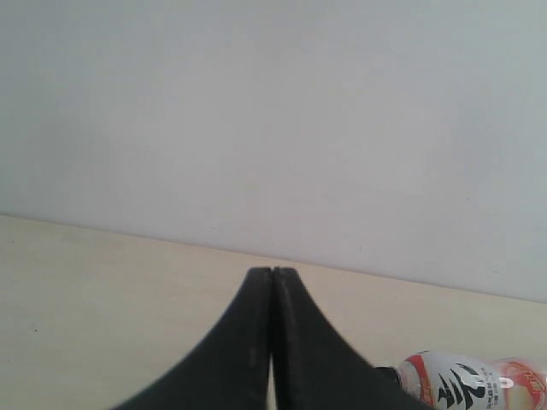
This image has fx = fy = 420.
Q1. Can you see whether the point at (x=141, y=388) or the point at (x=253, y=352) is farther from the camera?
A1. The point at (x=141, y=388)

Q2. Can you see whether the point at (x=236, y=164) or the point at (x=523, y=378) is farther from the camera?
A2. The point at (x=236, y=164)

